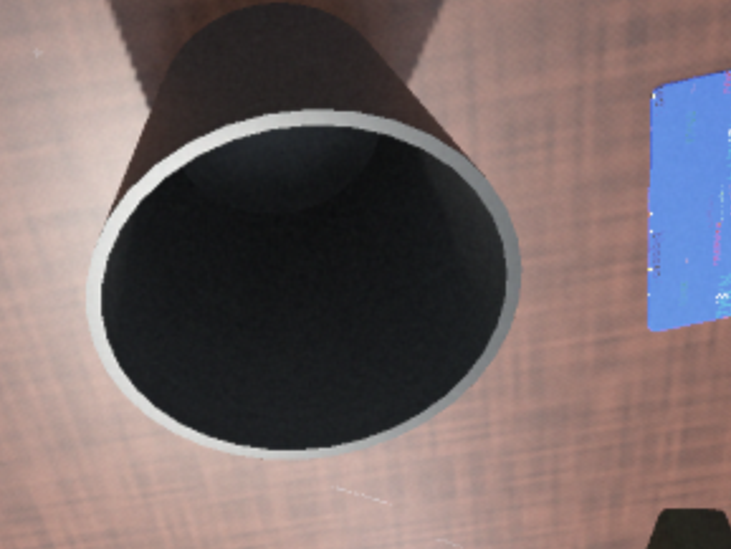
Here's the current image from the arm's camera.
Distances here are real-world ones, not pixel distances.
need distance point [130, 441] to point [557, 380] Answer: 14.1 cm
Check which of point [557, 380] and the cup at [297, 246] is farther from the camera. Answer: point [557, 380]
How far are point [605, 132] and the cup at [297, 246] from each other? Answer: 9.0 cm
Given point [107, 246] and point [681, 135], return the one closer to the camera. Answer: point [107, 246]
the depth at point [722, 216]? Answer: 32.5 cm
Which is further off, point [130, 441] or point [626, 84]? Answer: point [130, 441]
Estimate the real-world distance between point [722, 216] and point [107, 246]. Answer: 19.5 cm
